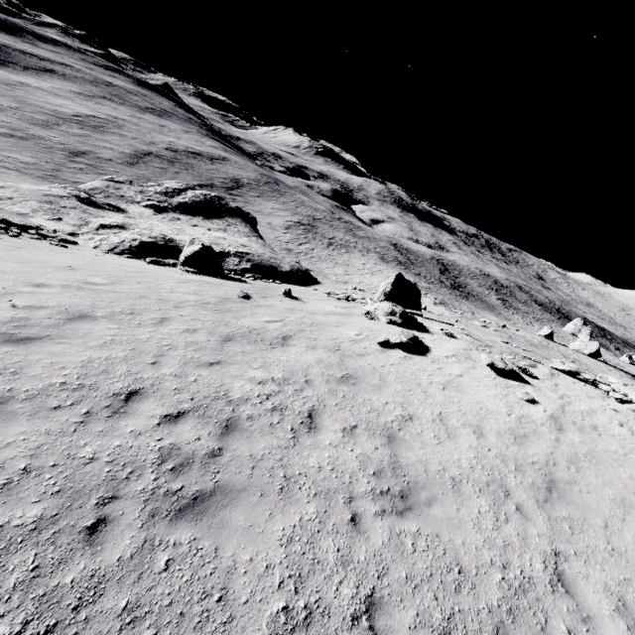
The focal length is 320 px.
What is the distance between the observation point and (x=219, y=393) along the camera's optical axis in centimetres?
775

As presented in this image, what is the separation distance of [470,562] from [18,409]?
863cm

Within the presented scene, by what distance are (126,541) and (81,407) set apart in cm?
288

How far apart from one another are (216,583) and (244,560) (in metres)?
0.48

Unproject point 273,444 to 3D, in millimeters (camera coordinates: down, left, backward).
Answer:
(2751, 953, -6852)

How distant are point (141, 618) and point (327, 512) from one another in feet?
10.1

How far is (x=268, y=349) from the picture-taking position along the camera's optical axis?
1070 cm

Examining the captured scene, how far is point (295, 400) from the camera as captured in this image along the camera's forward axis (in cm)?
845

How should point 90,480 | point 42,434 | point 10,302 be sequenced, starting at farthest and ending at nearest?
1. point 10,302
2. point 42,434
3. point 90,480

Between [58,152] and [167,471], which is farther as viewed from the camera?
[58,152]

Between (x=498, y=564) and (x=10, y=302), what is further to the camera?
(x=10, y=302)

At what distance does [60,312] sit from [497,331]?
118 feet

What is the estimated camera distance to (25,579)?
12.2 ft

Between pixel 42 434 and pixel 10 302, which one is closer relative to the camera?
pixel 42 434

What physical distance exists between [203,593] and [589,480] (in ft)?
32.5

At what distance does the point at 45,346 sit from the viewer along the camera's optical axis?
7.35 metres

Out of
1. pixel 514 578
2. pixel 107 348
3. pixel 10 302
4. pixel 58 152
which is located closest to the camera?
pixel 514 578

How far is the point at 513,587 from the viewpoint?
18.6 feet

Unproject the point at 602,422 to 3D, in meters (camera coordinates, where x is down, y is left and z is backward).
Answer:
(3.67, -10.01, -11.14)

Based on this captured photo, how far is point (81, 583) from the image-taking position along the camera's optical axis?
3869mm

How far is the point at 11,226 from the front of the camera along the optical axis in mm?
18375

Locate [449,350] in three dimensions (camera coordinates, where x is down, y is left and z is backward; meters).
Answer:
(1.50, -5.98, -14.34)

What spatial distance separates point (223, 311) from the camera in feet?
41.6
